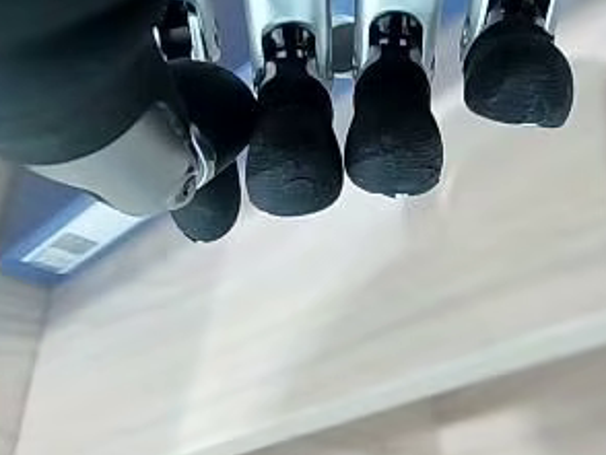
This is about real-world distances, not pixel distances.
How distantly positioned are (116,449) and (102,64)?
0.244 metres

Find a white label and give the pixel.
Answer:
(62,243)

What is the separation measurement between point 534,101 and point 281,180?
48mm

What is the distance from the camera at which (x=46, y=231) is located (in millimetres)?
308

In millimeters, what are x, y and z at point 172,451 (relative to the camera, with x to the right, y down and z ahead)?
(-50, 85, 256)

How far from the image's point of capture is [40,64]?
0.060 meters

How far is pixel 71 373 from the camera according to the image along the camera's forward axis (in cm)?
31.2

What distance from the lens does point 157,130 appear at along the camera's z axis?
3.45 inches

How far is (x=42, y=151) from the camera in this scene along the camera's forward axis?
3.09 inches

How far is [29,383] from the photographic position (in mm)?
325

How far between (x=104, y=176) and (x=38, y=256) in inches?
10.06

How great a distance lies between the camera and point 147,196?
98mm

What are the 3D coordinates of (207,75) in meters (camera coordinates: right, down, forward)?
(-0.018, -0.029, 0.119)

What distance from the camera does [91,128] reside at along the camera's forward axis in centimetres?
7.5
